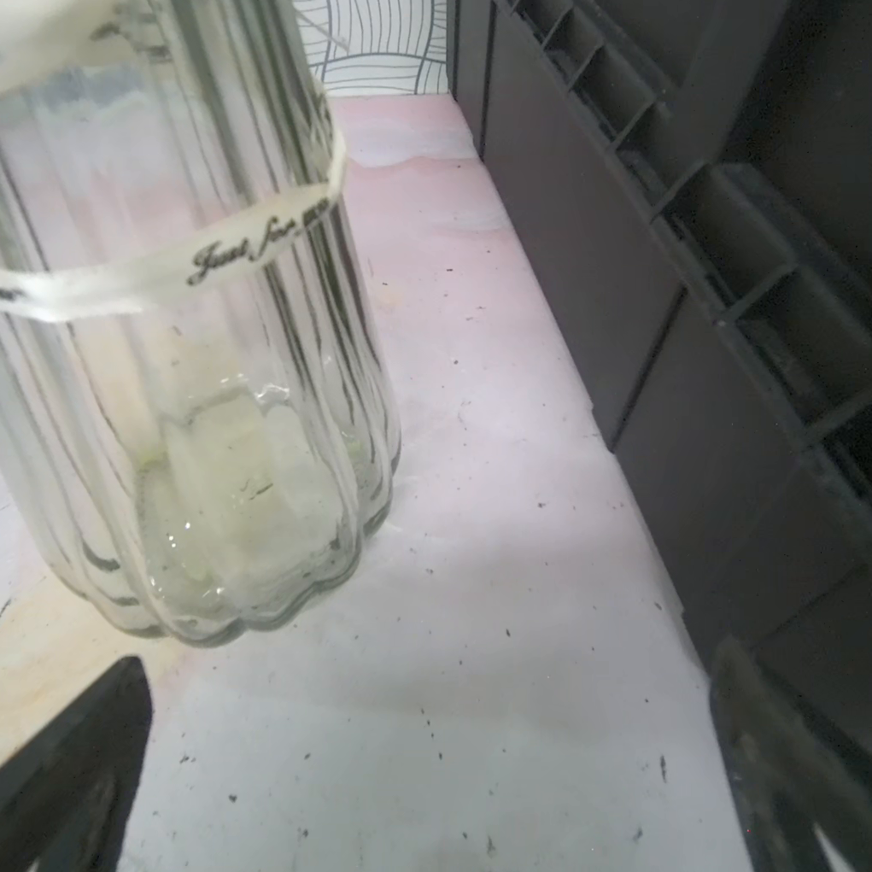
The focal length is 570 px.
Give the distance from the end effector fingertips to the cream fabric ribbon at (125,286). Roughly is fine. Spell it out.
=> Seventy-five millimetres.
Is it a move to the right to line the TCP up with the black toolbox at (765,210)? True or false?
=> True.
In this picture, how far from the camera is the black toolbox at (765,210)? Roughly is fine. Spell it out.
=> One hundred nine millimetres.
